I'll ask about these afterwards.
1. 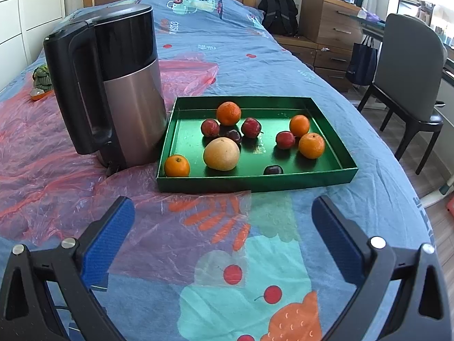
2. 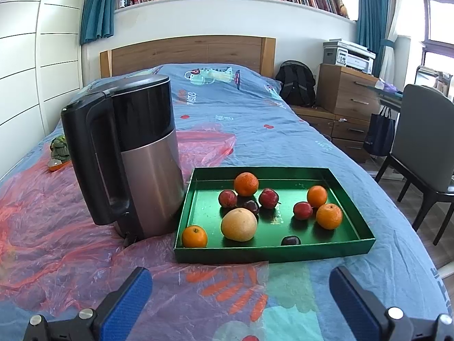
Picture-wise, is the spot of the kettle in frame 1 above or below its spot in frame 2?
above

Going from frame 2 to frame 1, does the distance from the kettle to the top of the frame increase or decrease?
decrease

